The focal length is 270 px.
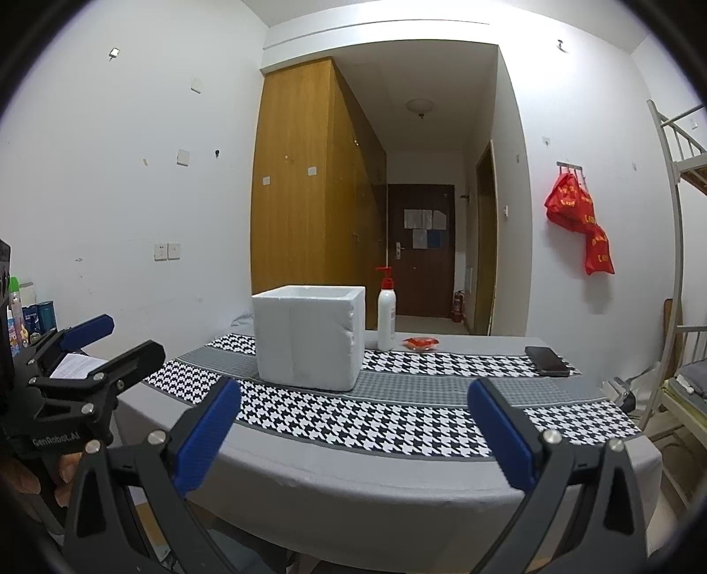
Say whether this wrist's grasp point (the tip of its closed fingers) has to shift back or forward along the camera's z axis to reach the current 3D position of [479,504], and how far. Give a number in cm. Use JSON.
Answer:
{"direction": "forward", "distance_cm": 6.6}

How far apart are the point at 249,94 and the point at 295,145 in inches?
25.03

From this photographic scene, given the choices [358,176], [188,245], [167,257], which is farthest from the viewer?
[358,176]

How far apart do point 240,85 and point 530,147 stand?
1.987m

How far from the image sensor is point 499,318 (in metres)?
1.964

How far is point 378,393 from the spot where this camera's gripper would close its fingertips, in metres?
0.339

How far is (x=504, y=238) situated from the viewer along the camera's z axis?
5.998 feet

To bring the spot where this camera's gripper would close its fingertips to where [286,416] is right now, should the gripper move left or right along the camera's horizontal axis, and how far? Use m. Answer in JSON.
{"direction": "left", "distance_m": 0.101}

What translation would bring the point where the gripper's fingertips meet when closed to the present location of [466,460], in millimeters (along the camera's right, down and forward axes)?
(133, 153, 131)

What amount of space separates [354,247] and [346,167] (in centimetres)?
71.5

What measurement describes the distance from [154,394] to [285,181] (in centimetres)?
166.7

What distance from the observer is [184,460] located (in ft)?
0.199

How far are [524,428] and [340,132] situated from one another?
2.207 m

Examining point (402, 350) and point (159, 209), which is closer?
point (402, 350)

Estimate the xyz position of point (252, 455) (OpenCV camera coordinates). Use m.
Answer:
(-0.123, 0.188, 0.273)

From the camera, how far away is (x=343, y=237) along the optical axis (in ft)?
6.777

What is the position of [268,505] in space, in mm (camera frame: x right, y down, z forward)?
(-104, 249, 247)

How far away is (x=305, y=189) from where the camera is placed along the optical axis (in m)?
1.677

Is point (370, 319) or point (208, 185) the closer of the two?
point (208, 185)

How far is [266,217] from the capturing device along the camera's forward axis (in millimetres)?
1785

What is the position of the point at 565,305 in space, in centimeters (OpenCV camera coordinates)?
(125.2, 2.8, 124.6)

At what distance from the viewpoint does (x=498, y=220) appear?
196.5 centimetres

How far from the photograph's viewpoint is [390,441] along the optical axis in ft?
1.020

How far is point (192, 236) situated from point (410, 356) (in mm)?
1341

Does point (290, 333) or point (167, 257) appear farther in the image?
point (167, 257)

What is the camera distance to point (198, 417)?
7.8cm

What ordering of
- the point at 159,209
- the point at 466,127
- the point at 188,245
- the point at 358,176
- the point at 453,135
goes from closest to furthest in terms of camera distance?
the point at 159,209
the point at 188,245
the point at 358,176
the point at 466,127
the point at 453,135
